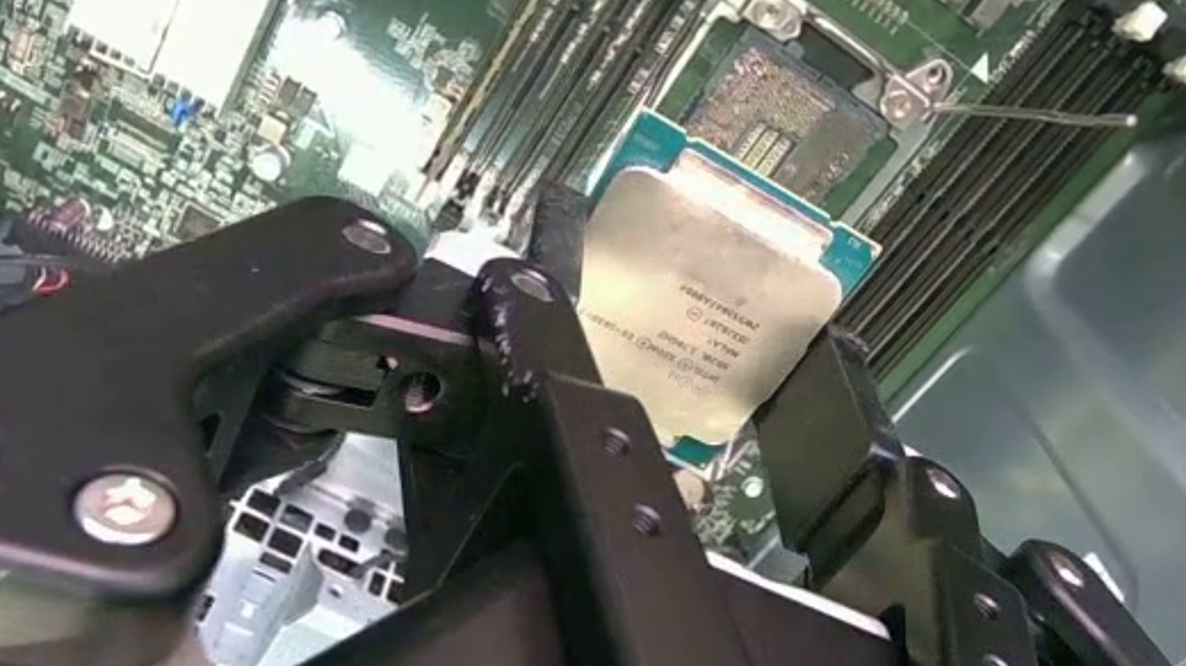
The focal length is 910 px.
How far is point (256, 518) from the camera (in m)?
0.328
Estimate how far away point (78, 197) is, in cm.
27.5
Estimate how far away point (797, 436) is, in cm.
14.5
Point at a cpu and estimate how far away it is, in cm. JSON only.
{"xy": [705, 325], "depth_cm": 14.6}
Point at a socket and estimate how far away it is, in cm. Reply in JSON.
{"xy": [783, 99], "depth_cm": 25.8}
